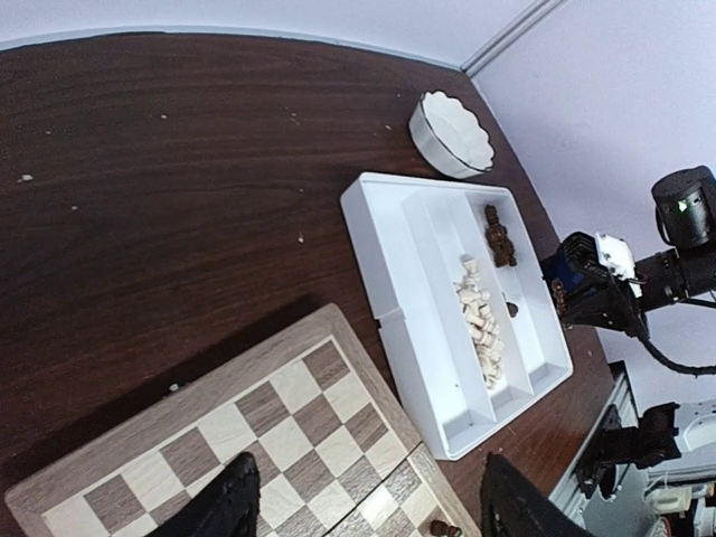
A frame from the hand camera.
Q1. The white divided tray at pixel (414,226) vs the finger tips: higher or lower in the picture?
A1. higher

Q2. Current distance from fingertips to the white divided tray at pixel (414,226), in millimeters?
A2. 337

